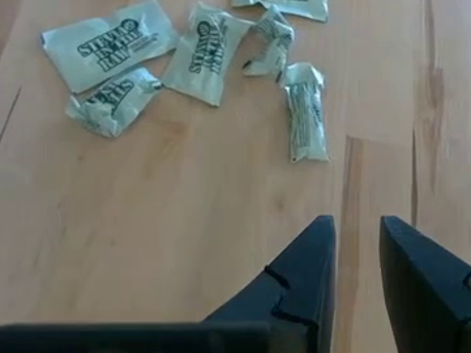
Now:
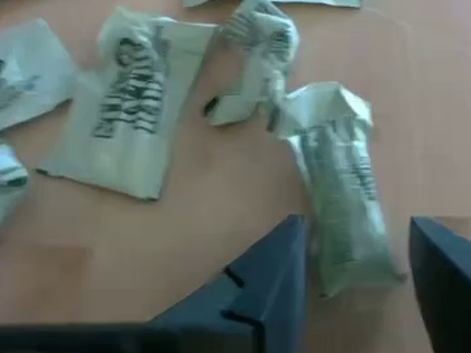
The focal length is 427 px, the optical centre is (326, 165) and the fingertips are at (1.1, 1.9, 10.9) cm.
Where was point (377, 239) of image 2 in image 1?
[320, 139]
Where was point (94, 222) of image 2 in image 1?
[188, 113]
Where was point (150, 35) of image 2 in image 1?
[218, 22]
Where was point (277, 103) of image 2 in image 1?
[281, 70]
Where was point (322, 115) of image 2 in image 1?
[301, 78]
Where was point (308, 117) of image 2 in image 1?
[294, 78]
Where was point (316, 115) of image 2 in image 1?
[298, 78]
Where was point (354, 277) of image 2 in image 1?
[308, 153]
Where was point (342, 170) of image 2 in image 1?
[308, 106]
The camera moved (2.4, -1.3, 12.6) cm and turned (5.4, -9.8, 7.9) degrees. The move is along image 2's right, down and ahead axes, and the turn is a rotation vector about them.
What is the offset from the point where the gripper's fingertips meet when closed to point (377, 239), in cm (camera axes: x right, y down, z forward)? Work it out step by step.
Same point in image 1: (320, 139)
Lens distortion: small
With the camera's turn undone = (320, 139) rotated by (-5.4, 9.8, -7.9) degrees = (393, 175)
Shift in y = 175 − 239 = -64 px
Pixels from centre = 175 − 165 = 10 px
Depth = (focal length × move down − pixels from centre × move ahead) / shift = (427 × (-1.3) − 10 × 12.6) / (-64) = (-555.1 − 126) / (-64) = -681.1 / (-64) = 10.6 cm
Right of the camera = (x − centre x) × depth / focal length = (377 − 326) × 10.6 / 427 = 1.3 cm
Down from the camera = (y − centre y) × depth / focal length = (239 − 165) × 10.6 / 427 = 1.8 cm
Offset = (right, down, depth) − fingertips = (1.3, 1.8, 10.6) − (1.1, 1.9, 10.9) = (0.2, -0.1, -0.3) cm
If I closed now, would that point be between the fingertips? yes
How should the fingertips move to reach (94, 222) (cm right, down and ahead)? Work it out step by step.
Same point in image 1: (188, 113)
Lens distortion: small
With the camera's turn undone = (188, 113) rotated by (-5.4, 9.8, -7.9) degrees = (263, 168)
Shift in x = 263 − 94 = 169 px
Pixels from centre = 263 − 326 = -63 px
Depth = (focal length × move right − pixels from centre × move ahead) / shift = (427 × 2.4 − (-63) × 12.6) / 169 = (1024.8 − (-793.8)) / 169 = 1818.6 / 169 = 10.8 cm
Right of the camera = (x − centre x) × depth / focal length = (94 − 326) × 10.8 / 427 = -5.9 cm
Down from the camera = (y − centre y) × depth / focal length = (222 − 165) × 10.8 / 427 = 1.4 cm
Offset = (right, down, depth) − fingertips = (-5.9, 1.4, 10.8) − (1.1, 1.9, 10.9) = (-7.0, -0.5, -0.1) cm
If I closed now, would that point be between the fingertips? no
